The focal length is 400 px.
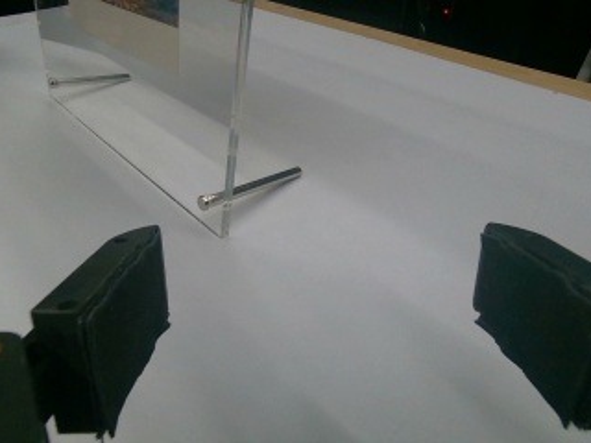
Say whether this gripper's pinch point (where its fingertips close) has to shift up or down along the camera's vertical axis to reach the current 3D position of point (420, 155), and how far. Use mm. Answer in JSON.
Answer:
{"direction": "up", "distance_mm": 49}

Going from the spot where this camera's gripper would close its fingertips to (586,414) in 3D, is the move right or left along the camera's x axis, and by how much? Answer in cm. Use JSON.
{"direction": "right", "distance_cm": 4.4}

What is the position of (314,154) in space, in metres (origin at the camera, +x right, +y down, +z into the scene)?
(0.012, -0.044, 0.263)

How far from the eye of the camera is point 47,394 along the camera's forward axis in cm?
6.3

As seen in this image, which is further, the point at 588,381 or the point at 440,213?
the point at 440,213

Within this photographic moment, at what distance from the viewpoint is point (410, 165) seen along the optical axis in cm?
25.5

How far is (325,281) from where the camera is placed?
0.596 feet

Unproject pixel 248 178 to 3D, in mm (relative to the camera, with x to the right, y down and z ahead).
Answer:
(-28, -26, 241)

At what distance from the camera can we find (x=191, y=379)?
146 millimetres

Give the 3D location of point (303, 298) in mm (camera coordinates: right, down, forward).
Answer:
(3, 33, 174)

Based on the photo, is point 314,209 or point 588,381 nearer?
point 588,381

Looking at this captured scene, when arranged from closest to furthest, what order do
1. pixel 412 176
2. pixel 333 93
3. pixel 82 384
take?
1. pixel 82 384
2. pixel 412 176
3. pixel 333 93

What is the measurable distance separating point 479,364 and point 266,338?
0.266 feet

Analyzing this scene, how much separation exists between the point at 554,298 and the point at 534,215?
0.17 m

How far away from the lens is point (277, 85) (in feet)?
1.14

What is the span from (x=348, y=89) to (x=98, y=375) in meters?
0.32

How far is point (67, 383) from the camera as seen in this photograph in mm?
63

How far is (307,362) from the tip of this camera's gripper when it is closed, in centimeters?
6.1

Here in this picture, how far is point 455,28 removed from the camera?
5.975 feet

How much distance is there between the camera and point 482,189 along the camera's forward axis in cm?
23.7

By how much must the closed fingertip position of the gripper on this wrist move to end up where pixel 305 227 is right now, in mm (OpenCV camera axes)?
(0, -3, 96)

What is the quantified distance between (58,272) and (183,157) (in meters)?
0.10

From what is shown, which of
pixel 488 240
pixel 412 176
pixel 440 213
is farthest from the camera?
pixel 412 176

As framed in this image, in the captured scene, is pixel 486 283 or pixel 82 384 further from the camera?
pixel 486 283

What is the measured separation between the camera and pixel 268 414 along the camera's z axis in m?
0.14

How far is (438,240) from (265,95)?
198mm

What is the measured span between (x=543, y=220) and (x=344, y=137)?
0.13 metres
